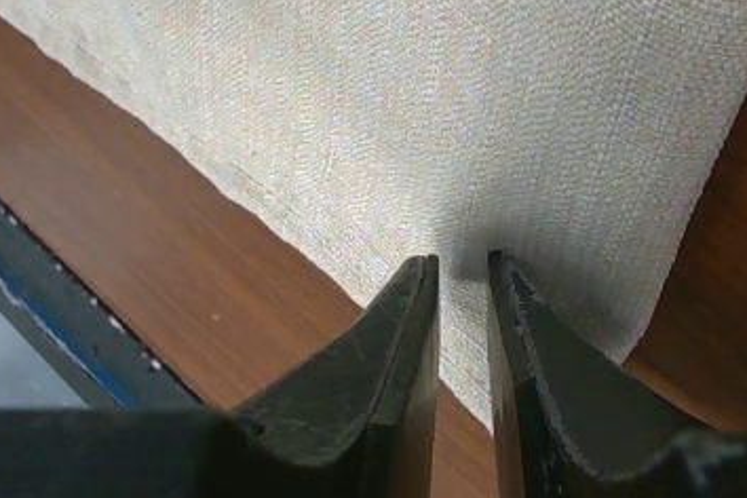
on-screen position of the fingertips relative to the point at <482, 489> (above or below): Above.
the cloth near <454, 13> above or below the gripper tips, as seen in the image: Above.
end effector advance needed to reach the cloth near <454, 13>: 1.5 cm.
